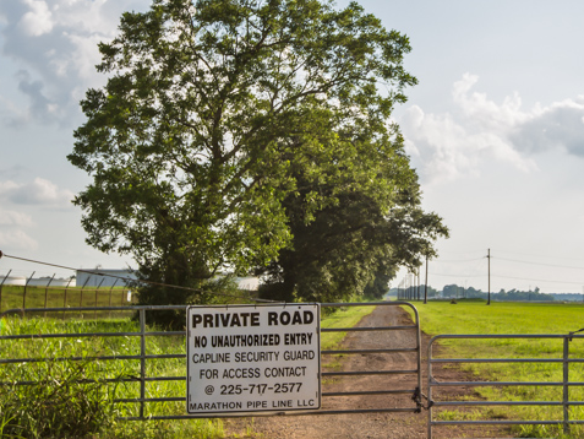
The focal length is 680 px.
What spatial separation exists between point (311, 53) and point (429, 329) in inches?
638

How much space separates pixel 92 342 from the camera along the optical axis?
9.91 meters

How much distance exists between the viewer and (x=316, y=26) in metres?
26.9

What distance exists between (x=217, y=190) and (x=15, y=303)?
21.0 meters

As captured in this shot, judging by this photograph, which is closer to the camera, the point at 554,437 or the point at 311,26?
the point at 554,437

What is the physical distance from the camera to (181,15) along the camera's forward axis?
89.7 feet

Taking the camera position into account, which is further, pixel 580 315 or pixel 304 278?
pixel 580 315

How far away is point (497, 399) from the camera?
12.6 metres

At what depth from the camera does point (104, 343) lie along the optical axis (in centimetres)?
996

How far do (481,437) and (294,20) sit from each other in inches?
823

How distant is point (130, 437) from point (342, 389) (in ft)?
19.5

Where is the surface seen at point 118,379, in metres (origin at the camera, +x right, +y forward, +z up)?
(-2.20, 8.55, -2.02)

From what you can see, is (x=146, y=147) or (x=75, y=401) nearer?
(x=75, y=401)

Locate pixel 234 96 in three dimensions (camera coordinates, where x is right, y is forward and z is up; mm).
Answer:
(-2222, 26339, 4752)

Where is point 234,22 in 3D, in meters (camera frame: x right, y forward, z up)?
(-2.22, 26.35, 7.57)

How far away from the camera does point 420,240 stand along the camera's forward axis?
1820 inches

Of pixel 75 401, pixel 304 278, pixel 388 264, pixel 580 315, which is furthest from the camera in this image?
pixel 580 315

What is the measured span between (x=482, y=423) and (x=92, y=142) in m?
21.7

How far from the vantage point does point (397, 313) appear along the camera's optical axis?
6375 centimetres

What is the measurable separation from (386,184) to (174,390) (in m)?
19.1

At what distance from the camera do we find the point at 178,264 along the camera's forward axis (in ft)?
85.8

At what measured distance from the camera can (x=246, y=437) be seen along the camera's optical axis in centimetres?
913

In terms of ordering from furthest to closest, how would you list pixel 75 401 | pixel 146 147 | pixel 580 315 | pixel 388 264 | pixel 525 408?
pixel 580 315
pixel 388 264
pixel 146 147
pixel 525 408
pixel 75 401
